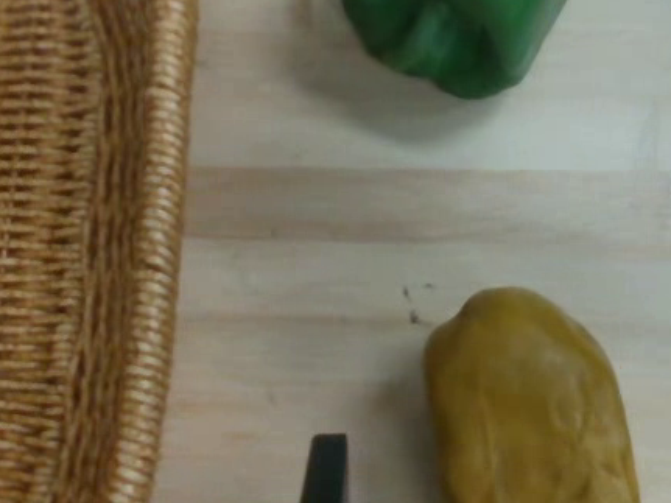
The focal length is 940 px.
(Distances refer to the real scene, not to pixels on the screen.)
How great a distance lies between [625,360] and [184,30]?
0.154m

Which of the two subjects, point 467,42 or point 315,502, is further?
point 467,42

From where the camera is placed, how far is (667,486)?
0.865 ft

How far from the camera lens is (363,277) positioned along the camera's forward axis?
0.289m

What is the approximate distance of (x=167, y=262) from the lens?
0.724 feet

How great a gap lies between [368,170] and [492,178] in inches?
1.55

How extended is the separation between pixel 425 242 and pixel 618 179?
6.3 centimetres

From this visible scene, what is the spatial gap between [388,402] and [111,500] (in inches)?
3.84

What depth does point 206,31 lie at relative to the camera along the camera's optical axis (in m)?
0.317

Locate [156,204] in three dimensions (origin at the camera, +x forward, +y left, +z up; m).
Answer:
(0.222, 0.041, 0.011)

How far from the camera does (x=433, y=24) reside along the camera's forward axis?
0.277 metres

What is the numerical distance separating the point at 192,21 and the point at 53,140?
8.8cm

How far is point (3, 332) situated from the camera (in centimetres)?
29.1

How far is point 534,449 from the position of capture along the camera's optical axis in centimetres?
21.9

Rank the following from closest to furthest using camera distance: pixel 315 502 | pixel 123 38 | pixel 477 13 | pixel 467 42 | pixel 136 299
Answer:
pixel 315 502 < pixel 136 299 < pixel 477 13 < pixel 467 42 < pixel 123 38

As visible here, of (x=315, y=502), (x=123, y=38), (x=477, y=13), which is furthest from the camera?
(x=123, y=38)

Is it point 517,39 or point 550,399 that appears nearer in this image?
point 550,399

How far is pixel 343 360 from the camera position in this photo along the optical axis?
0.928ft

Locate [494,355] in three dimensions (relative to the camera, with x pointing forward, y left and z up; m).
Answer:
(0.227, -0.039, -0.025)

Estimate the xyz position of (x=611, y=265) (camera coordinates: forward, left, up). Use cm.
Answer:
(28.2, -8.4, -0.4)

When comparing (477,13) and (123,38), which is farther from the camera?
(123,38)

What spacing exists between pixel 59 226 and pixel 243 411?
3.21 inches

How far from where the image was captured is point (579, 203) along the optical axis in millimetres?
289
